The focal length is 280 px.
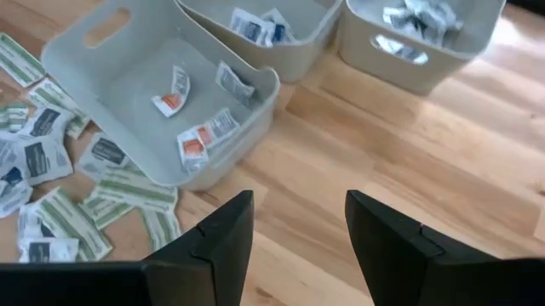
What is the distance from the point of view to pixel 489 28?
10.13 inches

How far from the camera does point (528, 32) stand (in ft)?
1.13

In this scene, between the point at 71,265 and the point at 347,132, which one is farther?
the point at 347,132

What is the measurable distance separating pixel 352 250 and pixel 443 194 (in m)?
0.11

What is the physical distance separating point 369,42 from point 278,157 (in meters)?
0.15

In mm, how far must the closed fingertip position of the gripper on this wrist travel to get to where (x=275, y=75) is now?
155

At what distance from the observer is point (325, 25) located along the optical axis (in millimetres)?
262

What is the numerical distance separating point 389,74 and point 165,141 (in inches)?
10.36

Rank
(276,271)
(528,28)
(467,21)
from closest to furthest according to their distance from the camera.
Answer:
(276,271)
(467,21)
(528,28)

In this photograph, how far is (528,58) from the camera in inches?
13.16

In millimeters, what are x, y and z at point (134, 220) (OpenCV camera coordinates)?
(-147, 70, 282)

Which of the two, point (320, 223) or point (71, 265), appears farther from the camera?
point (320, 223)

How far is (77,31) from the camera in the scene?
262 mm

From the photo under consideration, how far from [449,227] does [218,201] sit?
0.782 feet

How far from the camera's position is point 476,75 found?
1.080ft

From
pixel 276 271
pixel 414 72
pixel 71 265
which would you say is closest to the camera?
pixel 71 265

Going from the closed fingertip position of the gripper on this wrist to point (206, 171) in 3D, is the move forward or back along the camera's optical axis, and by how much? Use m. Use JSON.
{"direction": "forward", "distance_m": 0.122}

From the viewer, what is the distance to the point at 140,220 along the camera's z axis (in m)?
0.28

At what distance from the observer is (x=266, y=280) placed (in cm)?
26.5

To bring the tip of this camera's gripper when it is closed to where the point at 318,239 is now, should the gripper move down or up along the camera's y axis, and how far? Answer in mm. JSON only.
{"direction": "down", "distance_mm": 68}

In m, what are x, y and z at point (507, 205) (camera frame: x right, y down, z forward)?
(0.239, 0.055, 0.284)

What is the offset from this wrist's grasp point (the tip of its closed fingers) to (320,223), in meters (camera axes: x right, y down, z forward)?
(0.033, 0.053, 0.172)

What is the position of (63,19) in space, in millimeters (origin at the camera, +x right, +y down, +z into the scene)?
(-283, -175, 359)

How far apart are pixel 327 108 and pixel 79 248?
0.30 m

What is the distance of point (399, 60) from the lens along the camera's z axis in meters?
0.28

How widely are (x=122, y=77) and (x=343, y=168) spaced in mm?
276

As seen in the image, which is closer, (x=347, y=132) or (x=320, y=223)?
(x=320, y=223)
